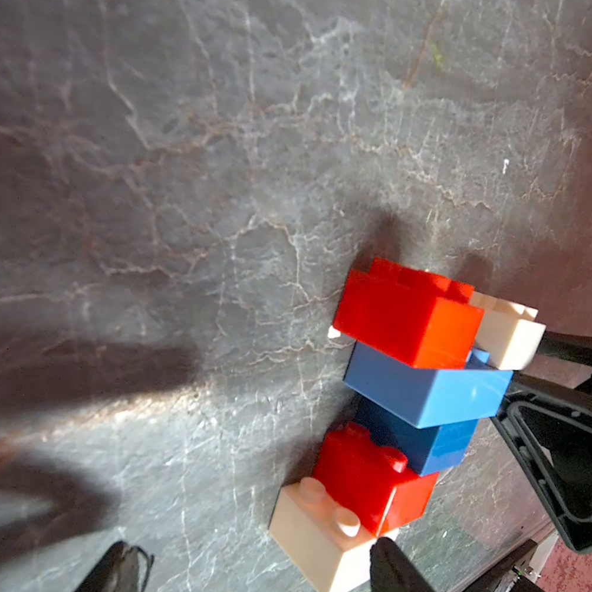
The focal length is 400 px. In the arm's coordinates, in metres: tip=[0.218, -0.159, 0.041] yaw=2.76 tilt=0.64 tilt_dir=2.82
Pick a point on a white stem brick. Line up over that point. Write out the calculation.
White stem brick: pixel (322, 534)
Spot straight below the gripper: (190, 480)
Error right in the image ≈ 0.035 m
Error up in the image ≈ -0.024 m
Image right, in the arm's axes = (cos(yaw), sin(yaw)) = (cos(2.76), sin(2.76)) = (-0.928, 0.372)
Image up, in the arm's axes = (-sin(yaw), cos(yaw)) = (-0.372, -0.928)
Move = error right × image right + error up × image up = 0.035 × (-0.928, 0.372) + (-0.024) × (-0.372, -0.928) = (-0.024, 0.035) m
Goal = tip + move = (0.218, -0.159) + (-0.024, 0.035) = (0.194, -0.124) m
Distance to move = √((-0.024)² + 0.035²) = 0.042 m
Lined up before moving (within 0.02 m)? 0.042 ≥ 0.02, so no
